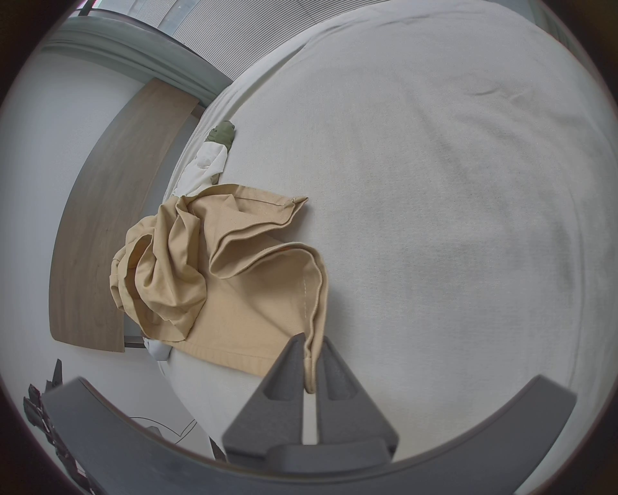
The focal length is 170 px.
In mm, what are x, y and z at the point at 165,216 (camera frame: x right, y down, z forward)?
(-166, -36, 156)

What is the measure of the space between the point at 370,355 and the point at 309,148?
0.18 metres

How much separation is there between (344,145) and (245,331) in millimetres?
183

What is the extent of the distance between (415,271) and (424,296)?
15 mm

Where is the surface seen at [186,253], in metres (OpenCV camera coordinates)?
(-0.127, 0.006, 0.150)

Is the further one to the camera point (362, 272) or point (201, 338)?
point (201, 338)

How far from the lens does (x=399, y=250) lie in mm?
93

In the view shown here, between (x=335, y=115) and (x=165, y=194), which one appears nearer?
(x=335, y=115)

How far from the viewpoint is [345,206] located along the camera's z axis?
0.12m

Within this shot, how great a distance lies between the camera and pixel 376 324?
0.295 feet

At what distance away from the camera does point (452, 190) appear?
0.262ft

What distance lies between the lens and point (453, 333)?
2.58 inches

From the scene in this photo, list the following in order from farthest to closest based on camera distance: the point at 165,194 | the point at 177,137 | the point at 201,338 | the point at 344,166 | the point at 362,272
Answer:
the point at 177,137 → the point at 165,194 → the point at 201,338 → the point at 344,166 → the point at 362,272

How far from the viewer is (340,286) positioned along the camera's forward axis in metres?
0.11

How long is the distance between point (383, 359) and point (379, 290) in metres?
0.04

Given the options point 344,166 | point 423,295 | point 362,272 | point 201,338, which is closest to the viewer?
point 423,295

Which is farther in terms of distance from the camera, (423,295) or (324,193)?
(324,193)

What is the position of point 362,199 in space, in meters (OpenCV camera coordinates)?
(0.038, -0.034, 0.114)

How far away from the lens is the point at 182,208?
16.4 centimetres

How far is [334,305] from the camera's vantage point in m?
0.11

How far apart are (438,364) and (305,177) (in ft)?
0.56

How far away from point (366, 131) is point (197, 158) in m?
0.31

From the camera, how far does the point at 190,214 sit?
15.5 centimetres
